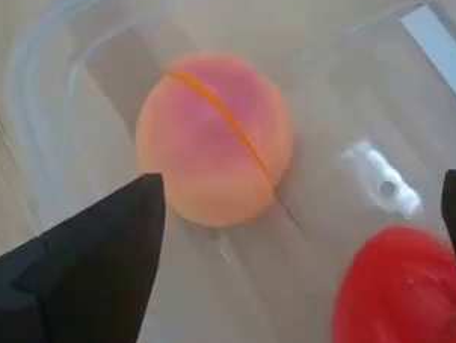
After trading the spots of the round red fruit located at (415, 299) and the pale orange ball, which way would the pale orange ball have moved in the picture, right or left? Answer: Right
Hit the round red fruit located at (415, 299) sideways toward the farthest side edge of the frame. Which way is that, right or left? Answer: Left
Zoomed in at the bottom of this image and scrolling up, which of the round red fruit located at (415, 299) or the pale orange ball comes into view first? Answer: The round red fruit
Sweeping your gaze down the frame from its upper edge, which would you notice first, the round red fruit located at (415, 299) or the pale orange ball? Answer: The pale orange ball
